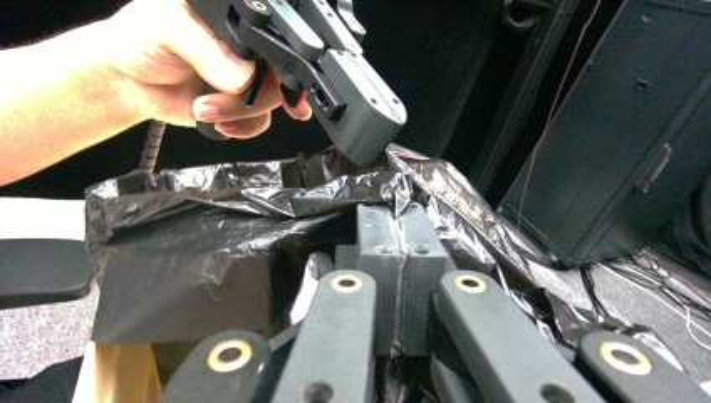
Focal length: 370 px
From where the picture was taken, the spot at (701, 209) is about 1.79 meters away.
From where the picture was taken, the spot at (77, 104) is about 0.23 meters away.
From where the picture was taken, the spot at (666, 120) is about 1.31 meters away.
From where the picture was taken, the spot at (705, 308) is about 1.77 meters away.
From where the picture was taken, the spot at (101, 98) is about 0.22 meters away.
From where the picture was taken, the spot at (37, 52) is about 0.22 meters away.
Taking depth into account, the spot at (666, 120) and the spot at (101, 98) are 1.70 meters apart.
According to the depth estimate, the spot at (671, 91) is 1.29 meters from the camera.
